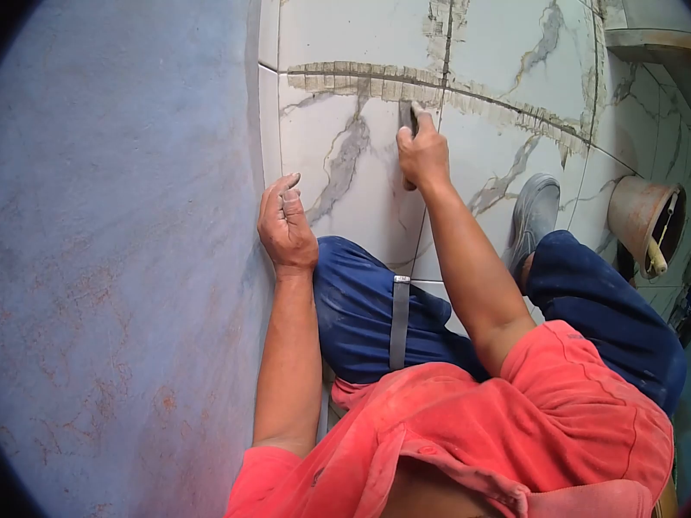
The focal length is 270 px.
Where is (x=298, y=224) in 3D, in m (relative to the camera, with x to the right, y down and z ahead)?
(-0.057, -0.042, 0.316)

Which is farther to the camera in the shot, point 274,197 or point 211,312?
point 274,197

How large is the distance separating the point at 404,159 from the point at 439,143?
0.06m

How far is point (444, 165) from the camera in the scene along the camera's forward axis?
1.158ft

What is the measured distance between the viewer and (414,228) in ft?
1.67

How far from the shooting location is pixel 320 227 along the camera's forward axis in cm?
51.4

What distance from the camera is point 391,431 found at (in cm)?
19.6

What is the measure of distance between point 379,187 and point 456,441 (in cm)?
41.7

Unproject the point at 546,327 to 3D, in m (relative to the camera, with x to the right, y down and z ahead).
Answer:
(0.213, 0.074, 0.219)

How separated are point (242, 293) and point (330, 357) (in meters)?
0.18

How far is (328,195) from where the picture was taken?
0.48 meters

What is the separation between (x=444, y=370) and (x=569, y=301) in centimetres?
20.3

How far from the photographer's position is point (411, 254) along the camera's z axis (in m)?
0.54

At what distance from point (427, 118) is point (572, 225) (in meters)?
0.48

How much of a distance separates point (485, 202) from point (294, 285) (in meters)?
0.40

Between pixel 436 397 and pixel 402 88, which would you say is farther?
pixel 402 88

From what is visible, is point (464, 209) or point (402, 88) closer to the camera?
point (464, 209)

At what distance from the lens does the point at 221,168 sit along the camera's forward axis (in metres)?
0.25

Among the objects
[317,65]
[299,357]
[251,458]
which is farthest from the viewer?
[317,65]

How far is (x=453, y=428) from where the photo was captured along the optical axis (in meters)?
0.16

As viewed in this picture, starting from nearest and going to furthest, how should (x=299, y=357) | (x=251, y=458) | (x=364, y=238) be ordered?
(x=251, y=458) → (x=299, y=357) → (x=364, y=238)

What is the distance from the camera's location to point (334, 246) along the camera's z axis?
1.276 feet

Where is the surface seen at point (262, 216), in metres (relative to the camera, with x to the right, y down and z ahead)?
(-0.107, -0.055, 0.329)
